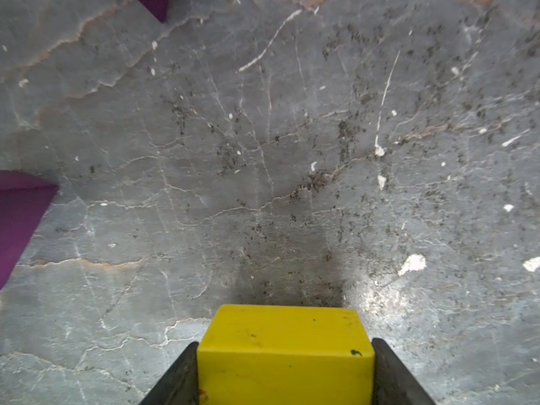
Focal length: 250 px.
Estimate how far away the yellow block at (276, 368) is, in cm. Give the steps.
True size ≈ 5.4 cm
Edge pixels: (197, 366), (373, 372)
Size in the image = √((373 − 197)² + (372 − 366)²) = 176 px
Depth = focal length × true size / size in the image = 250 × 5.4 / 176 = 7.7 cm
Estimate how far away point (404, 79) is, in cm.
10.2
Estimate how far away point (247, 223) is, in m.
0.12
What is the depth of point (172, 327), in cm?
12.6
